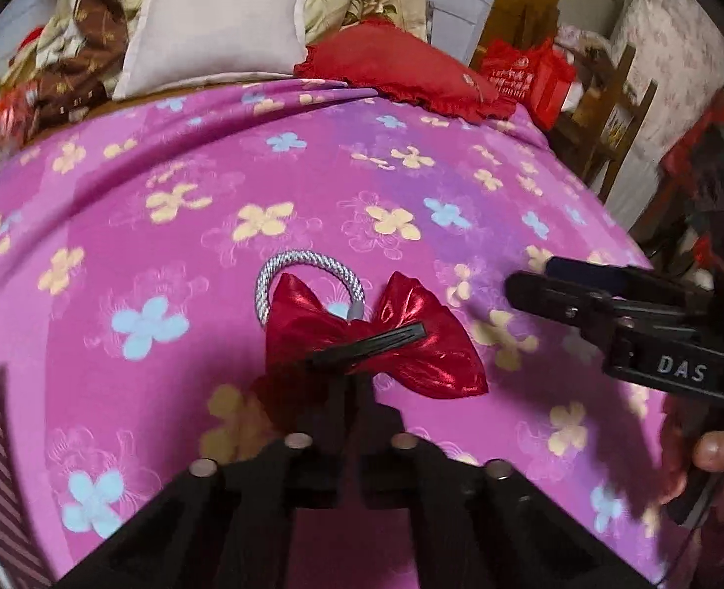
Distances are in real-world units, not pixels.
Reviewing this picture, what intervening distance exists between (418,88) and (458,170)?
0.773ft

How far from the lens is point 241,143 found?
0.768 feet

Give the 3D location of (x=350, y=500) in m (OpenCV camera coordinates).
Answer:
(-0.004, 0.082, 0.102)

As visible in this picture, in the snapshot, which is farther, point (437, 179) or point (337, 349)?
point (437, 179)

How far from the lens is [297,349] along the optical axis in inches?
5.09

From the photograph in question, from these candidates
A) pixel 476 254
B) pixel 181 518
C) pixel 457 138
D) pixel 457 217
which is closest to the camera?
pixel 181 518

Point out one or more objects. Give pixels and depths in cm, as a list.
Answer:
- pink floral blanket (165, 248): 15.1 cm
- red bow (402, 338): 11.9 cm

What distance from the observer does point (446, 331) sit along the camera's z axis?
0.143 metres

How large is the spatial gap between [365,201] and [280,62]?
48.5cm

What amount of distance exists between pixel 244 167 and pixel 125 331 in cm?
15.3

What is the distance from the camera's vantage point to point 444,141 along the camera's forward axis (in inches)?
13.04

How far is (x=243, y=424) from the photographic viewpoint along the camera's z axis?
11.0cm

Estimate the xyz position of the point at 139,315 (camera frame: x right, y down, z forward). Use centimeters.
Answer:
(-11.3, 1.0, 12.4)

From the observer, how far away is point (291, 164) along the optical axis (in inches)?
8.86

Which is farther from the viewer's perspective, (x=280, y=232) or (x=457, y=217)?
(x=457, y=217)

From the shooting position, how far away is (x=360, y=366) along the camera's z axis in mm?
129

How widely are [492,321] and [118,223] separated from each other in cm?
25.5

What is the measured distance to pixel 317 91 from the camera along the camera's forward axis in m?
0.302
